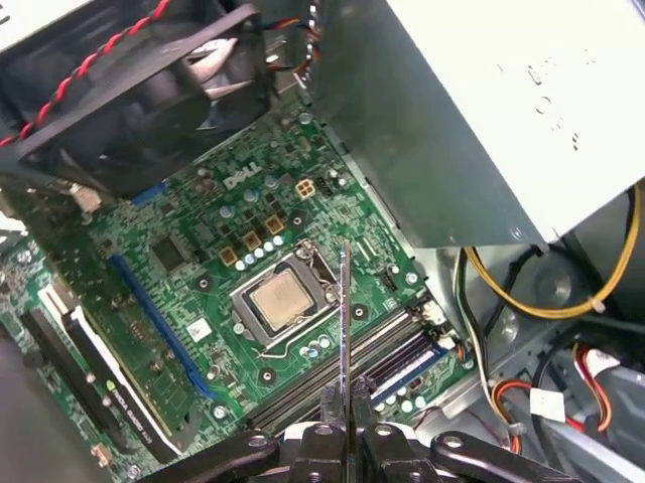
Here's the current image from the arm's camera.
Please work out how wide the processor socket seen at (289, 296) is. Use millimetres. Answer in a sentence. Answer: The real-world width of the processor socket seen at (289, 296) is close to 46 mm.
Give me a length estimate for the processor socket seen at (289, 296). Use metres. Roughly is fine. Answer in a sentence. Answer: Lengthwise, the processor socket seen at (289, 296) comes in at around 0.07 m.
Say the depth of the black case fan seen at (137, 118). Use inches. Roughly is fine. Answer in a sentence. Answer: Measured from the camera, the black case fan seen at (137, 118) is 6 in away.
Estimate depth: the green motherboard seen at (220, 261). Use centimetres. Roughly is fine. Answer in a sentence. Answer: Seen from the camera, the green motherboard seen at (220, 261) lies at a depth of 27 cm.
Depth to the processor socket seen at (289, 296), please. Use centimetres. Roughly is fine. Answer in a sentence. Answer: Along the camera's viewing axis, the processor socket seen at (289, 296) is 26 cm out.
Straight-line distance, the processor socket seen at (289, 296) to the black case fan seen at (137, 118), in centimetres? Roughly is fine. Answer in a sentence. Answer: The vector from the processor socket seen at (289, 296) to the black case fan seen at (137, 118) has a length of 15 cm.
